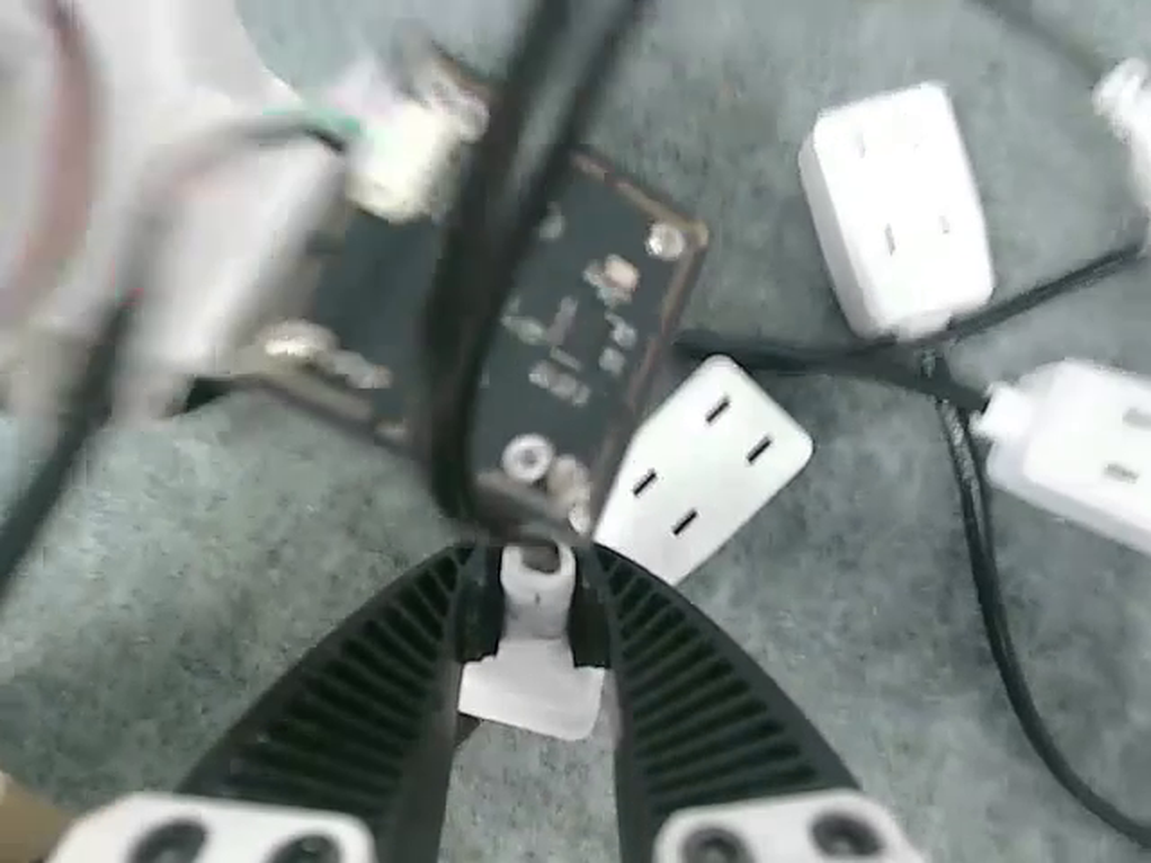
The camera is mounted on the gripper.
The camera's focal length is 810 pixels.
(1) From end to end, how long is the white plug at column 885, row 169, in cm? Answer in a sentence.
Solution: The longest side of the white plug at column 885, row 169 is approximately 5.3 centimetres.
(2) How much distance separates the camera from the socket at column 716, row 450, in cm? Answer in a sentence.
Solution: The z-distance from the camera to the socket at column 716, row 450 is 17.0 centimetres.
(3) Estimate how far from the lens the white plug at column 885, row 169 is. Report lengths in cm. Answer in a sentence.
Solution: From the lens, the white plug at column 885, row 169 is about 17.6 centimetres away.
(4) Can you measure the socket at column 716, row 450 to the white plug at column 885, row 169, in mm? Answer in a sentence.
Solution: The segment joining the socket at column 716, row 450 and the white plug at column 885, row 169 has a length of 71 millimetres.
